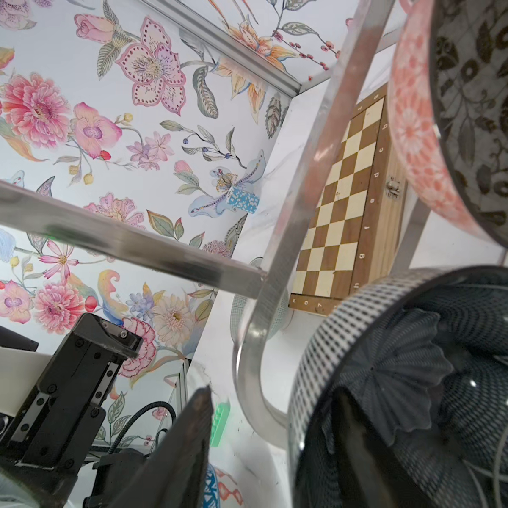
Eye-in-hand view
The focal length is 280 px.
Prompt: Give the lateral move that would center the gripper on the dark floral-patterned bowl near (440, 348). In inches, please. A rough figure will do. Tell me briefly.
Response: Probably 3 in right.

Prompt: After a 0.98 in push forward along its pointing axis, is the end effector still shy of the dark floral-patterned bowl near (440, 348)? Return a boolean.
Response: true

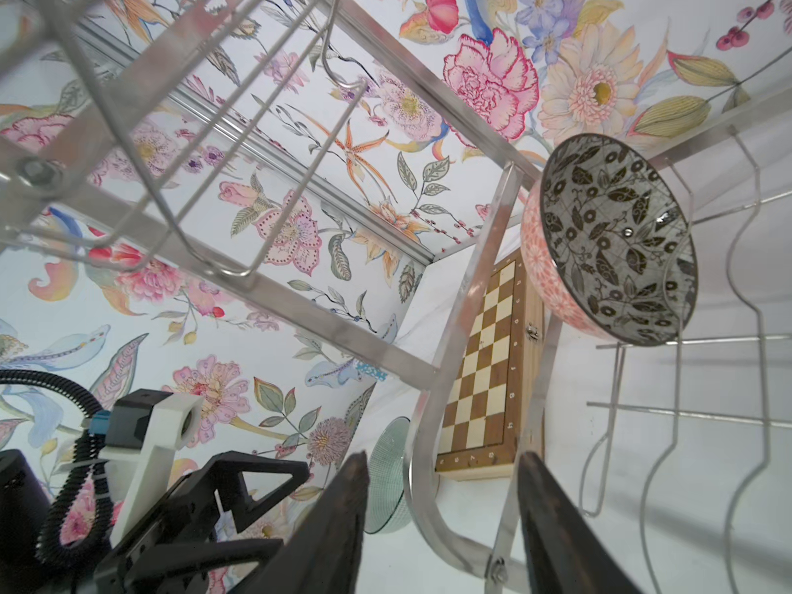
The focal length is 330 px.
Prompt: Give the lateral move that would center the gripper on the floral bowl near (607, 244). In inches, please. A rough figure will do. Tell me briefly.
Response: Probably 5 in right.

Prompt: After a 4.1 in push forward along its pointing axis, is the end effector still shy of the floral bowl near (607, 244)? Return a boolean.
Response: true

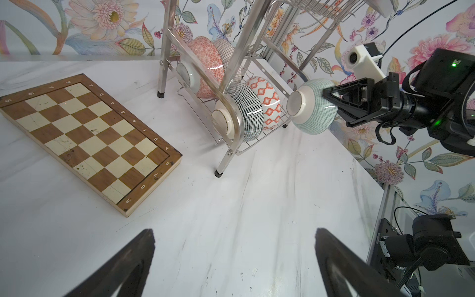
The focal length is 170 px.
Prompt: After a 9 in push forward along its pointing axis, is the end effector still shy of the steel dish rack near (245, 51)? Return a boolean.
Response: false

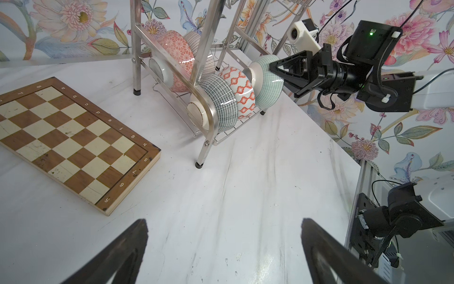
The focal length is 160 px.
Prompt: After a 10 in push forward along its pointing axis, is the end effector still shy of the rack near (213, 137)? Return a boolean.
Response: false

